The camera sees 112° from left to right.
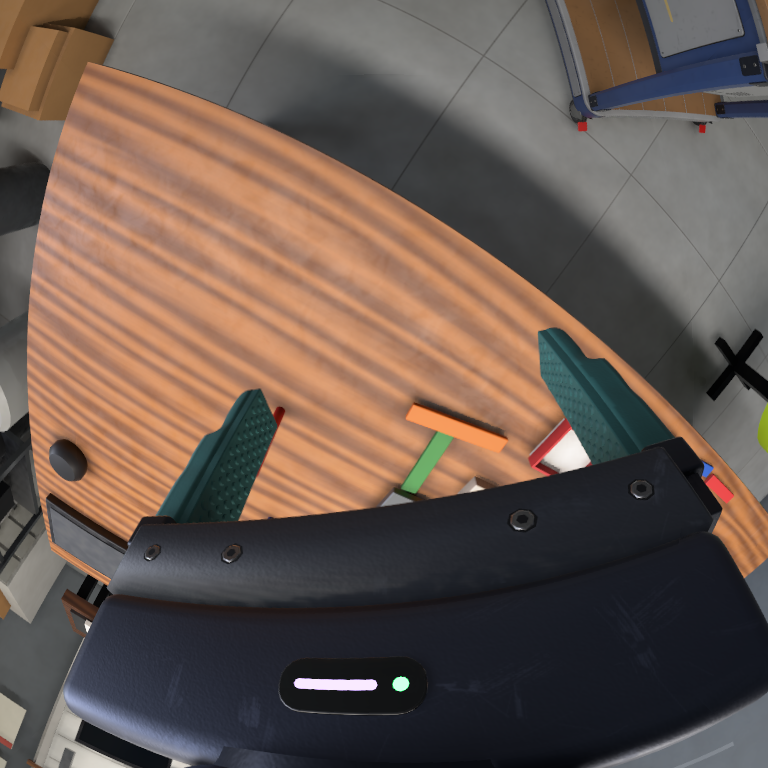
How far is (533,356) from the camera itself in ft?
1.706

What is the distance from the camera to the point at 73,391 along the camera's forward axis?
0.586 metres

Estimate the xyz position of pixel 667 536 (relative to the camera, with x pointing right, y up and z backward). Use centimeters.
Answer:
(4.1, -2.2, -4.4)

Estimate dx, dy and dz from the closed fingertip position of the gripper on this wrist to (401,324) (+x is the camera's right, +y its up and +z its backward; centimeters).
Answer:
(1.7, 7.6, -35.4)

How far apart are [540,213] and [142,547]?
128.8 centimetres

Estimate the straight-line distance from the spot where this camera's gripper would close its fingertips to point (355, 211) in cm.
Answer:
35.1

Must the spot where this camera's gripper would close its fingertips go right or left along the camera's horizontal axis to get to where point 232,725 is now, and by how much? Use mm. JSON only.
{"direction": "left", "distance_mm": 25}

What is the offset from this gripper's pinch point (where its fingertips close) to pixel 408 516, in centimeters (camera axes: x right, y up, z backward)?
(-0.2, -2.3, 9.0)

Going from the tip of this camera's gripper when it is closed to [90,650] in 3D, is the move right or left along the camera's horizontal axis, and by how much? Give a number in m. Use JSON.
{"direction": "left", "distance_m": 0.058}

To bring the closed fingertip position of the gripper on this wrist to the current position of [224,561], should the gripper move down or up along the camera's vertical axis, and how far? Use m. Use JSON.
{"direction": "down", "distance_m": 0.033}

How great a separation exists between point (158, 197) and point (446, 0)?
106.5 cm

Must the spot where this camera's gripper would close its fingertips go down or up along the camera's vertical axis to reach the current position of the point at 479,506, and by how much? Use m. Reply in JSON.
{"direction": "down", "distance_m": 0.021}

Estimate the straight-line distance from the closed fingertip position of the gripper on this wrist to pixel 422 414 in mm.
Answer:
405

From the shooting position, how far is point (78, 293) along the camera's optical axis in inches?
19.32

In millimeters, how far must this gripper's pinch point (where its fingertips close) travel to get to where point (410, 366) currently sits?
385

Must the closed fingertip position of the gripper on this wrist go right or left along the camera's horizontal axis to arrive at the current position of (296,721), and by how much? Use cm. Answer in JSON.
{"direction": "left", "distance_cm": 1.7}

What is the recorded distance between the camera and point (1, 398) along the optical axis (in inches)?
34.86

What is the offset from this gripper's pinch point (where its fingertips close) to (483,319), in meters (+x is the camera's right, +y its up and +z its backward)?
(0.124, 0.083, -0.345)

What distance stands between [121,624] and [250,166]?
48.5 cm

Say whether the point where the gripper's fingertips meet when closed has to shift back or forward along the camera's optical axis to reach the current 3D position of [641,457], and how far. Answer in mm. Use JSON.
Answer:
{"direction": "back", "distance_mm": 94}
